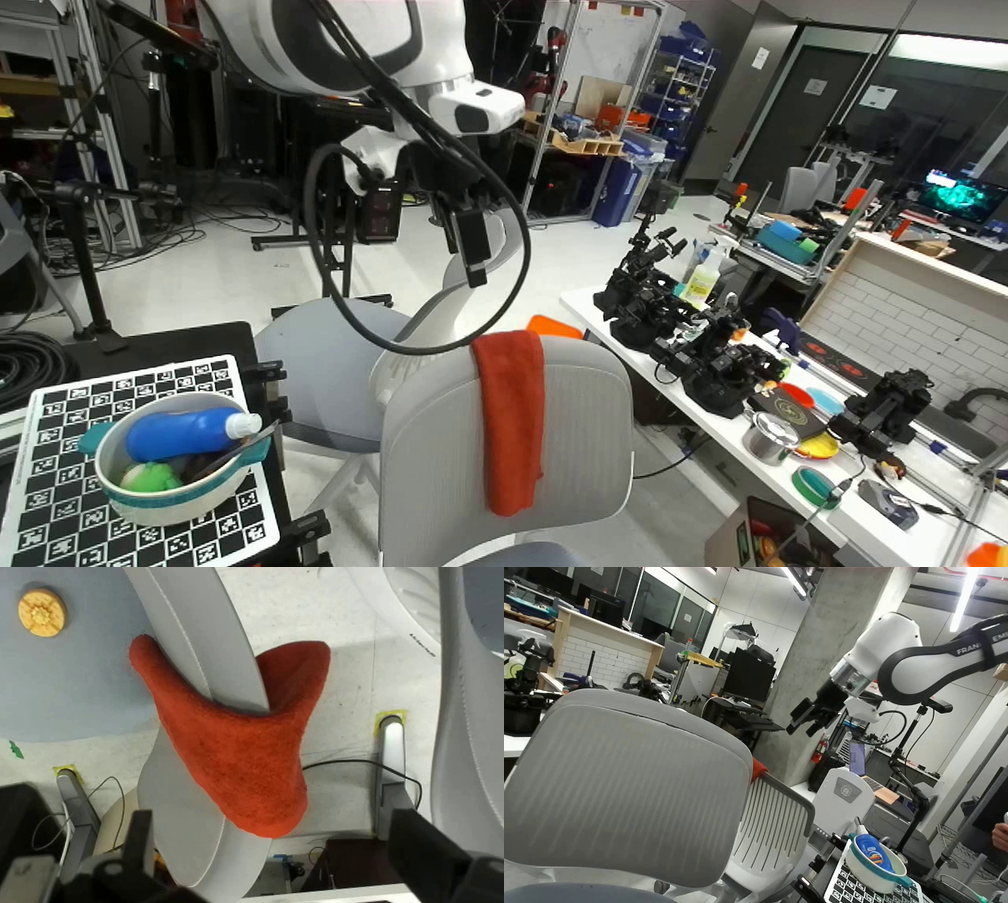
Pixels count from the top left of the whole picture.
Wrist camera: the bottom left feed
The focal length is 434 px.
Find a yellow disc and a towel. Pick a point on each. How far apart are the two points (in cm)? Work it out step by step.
Yellow disc: at (42, 612), depth ~ 69.5 cm
Towel: at (237, 756), depth ~ 32.3 cm
Difference across the image ~ 37.4 cm
Depth difference = 69.5 - 32.3 = 37.2 cm
Straight-line distance = sqrt(difference across the image**2 + depth difference**2) = sqrt(37.4**2 + 37.2**2) = 52.8 cm
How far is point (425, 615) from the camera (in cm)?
52.2
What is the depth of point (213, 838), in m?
0.440
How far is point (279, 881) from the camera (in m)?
1.731
